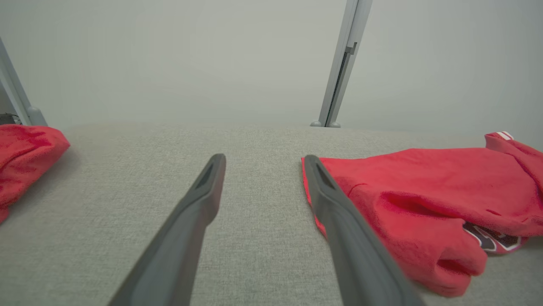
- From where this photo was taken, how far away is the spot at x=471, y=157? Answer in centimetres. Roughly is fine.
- Maybe 26 centimetres.
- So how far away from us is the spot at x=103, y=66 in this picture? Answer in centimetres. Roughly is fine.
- 60 centimetres, roughly.
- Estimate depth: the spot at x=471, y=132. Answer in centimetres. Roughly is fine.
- The spot at x=471, y=132 sits about 77 centimetres away.
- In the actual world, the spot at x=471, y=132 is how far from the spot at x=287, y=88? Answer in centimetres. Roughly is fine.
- I get 74 centimetres.
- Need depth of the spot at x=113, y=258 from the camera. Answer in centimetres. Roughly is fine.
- Depth: 17 centimetres.
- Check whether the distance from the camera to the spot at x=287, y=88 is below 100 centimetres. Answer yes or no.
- Yes
